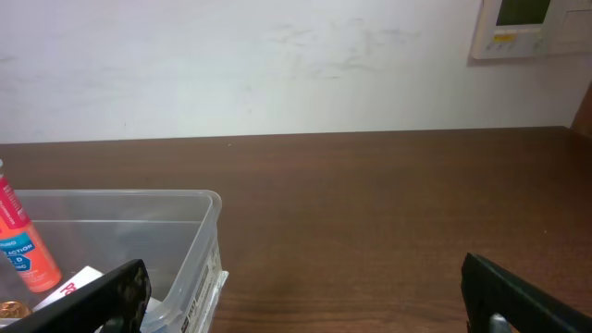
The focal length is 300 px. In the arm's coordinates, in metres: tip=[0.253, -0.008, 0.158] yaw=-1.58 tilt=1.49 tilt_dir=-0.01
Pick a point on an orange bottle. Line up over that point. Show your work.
Orange bottle: at (22, 245)
Where the gripper would land: below the picture
Gap right in the picture ≈ -0.255 m
Gap up in the picture ≈ 0.138 m
Picture right, in the arm's axes = (cos(yaw), sin(yaw)) = (cos(-1.58), sin(-1.58)) = (-0.009, -1.000)
Picture up, in the arm's axes = (-sin(yaw), cos(yaw)) = (1.000, -0.009)
Move = gap right * picture right + gap up * picture up = -0.255 * (-0.009, -1.000) + 0.138 * (1.000, -0.009) = (0.140, 0.254) m
Goal = tip + move = (0.253, -0.008) + (0.140, 0.254) = (0.393, 0.246) m
Length of the move = sqrt(0.140^2 + 0.254^2) = 0.290 m
Lined up before the move (within 0.02 m)? 0.290 >= 0.02, so no
